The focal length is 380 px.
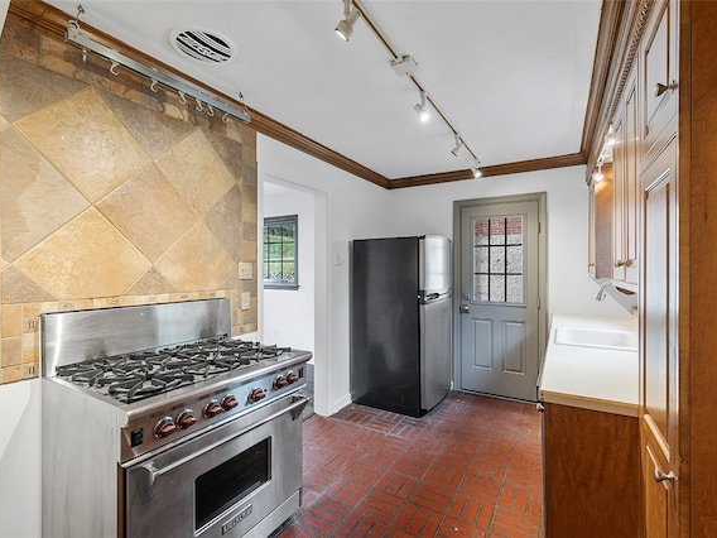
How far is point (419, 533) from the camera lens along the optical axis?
1.99 metres

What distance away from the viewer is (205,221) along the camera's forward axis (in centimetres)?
227

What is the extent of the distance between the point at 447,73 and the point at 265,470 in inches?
89.4

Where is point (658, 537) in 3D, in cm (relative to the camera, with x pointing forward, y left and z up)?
(111, -87, -78)

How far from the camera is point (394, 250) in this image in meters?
3.54

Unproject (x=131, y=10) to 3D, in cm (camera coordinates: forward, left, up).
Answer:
(153, 92, 105)

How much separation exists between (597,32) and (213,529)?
274cm

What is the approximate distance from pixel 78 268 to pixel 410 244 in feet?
8.12

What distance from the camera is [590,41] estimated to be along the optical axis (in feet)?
5.78

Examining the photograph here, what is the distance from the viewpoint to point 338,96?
7.56ft

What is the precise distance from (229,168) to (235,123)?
0.32 metres

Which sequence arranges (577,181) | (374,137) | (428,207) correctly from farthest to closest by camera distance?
(428,207) → (577,181) → (374,137)

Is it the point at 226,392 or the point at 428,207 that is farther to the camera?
the point at 428,207

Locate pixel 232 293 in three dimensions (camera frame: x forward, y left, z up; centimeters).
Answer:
(244, 82, -16)

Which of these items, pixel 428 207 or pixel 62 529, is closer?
pixel 62 529

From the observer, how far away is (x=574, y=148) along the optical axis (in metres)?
3.35

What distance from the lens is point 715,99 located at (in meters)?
0.86

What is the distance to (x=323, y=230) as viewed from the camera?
11.4 ft

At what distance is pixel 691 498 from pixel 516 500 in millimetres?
1617

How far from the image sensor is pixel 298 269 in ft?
17.4

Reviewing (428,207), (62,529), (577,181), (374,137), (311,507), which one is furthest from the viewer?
(428,207)

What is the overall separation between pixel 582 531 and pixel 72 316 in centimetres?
232

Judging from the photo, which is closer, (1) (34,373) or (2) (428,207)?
(1) (34,373)
